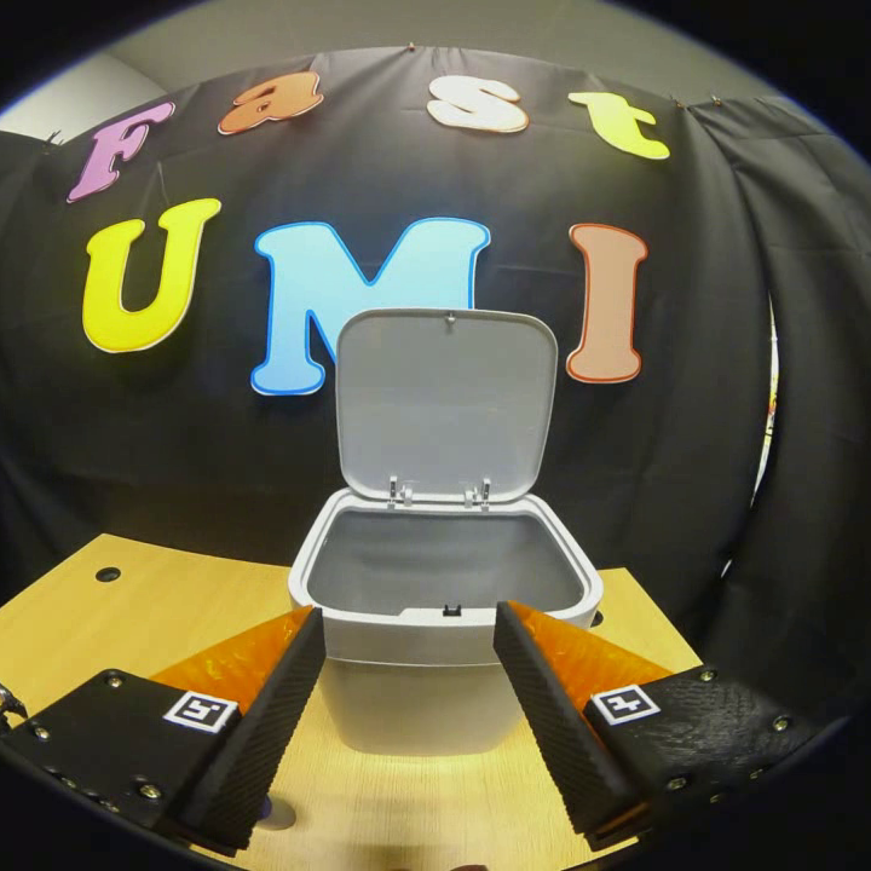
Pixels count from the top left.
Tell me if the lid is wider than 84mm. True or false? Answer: True.
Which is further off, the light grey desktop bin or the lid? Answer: The light grey desktop bin.
